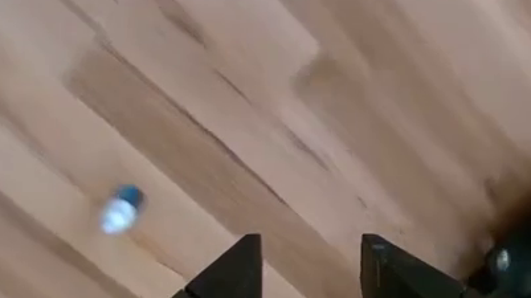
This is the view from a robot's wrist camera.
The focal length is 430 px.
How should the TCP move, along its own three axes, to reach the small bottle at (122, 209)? 10.5 centimetres to the left, 5.5 centimetres down, 14.4 centimetres forward
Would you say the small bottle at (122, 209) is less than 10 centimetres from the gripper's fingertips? No
